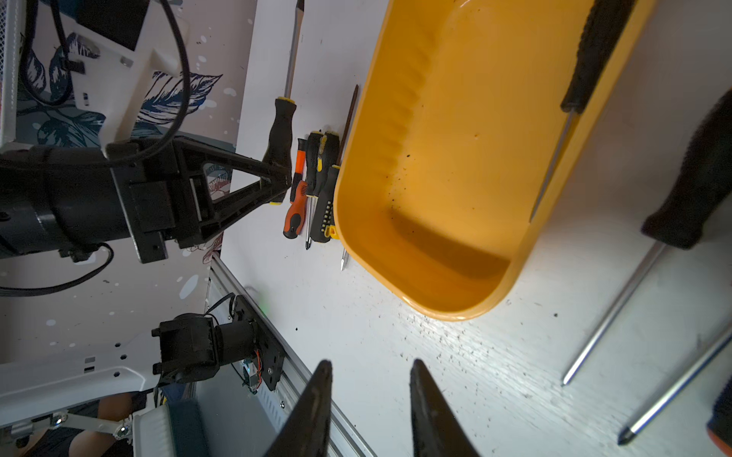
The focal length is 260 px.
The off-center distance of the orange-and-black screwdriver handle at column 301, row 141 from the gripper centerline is 10 cm left.
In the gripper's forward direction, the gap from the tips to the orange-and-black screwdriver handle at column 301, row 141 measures 32 cm.
